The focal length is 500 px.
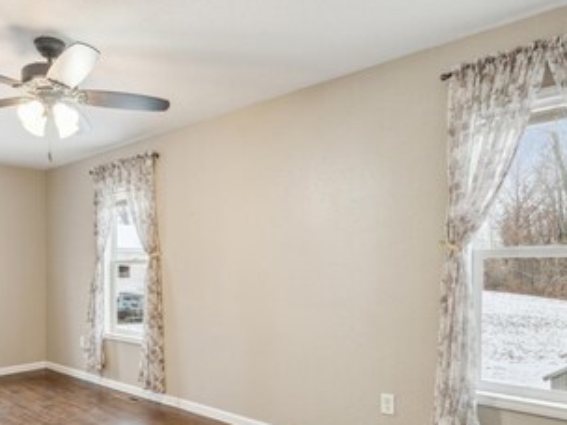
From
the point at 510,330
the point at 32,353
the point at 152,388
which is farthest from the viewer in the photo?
the point at 32,353

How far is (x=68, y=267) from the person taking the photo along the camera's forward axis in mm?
5653

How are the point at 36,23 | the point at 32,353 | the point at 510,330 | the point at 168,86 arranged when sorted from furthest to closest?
1. the point at 32,353
2. the point at 168,86
3. the point at 510,330
4. the point at 36,23

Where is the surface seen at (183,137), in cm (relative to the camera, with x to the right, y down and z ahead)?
(-96, -69, 468)

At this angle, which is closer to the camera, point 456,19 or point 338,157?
point 456,19

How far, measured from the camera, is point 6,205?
5.55 metres

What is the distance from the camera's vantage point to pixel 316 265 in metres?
3.74

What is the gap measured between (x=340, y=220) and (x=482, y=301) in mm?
1005

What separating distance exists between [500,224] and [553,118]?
590mm

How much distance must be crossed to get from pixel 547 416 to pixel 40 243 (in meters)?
5.44

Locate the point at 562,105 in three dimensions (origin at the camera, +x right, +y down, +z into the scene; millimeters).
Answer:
(1351, -507, 3043)

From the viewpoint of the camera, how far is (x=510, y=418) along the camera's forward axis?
2.93m

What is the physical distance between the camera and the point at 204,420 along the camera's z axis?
410cm

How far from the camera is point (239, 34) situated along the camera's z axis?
2985 millimetres

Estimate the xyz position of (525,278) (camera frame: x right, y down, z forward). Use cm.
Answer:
(126, 39, 308)

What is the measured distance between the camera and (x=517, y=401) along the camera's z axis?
292 cm

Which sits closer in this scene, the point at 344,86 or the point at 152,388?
the point at 344,86

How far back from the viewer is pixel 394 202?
3.46 metres

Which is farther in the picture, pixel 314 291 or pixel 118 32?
pixel 314 291

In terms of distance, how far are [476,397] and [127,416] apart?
2727mm

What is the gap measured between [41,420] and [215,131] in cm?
295

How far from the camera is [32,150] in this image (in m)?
5.00

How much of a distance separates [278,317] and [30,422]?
7.52 ft
